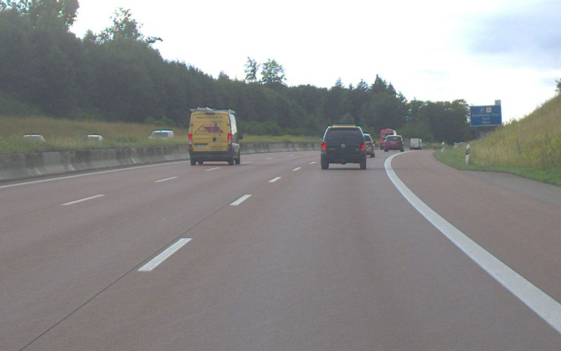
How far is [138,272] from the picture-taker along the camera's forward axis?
19.0 metres

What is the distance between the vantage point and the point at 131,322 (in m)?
14.3

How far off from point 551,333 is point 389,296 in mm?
3256

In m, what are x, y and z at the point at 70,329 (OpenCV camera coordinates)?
(-1.60, 1.16, 13.71)

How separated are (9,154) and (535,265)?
35699 mm

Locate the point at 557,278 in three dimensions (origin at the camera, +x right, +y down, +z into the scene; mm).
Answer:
(2875, 1056, 18621)

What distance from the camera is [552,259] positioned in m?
21.2

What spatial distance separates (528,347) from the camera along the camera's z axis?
12.7m

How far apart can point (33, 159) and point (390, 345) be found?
1817 inches

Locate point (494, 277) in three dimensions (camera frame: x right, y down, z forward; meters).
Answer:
(2.25, 1.06, 18.91)

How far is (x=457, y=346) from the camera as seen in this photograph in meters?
12.8

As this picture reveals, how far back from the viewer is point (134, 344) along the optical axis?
1291 cm

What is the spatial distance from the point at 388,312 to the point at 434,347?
7.97ft

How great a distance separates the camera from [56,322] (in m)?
14.2

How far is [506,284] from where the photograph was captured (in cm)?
1795

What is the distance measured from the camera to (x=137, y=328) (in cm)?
1384
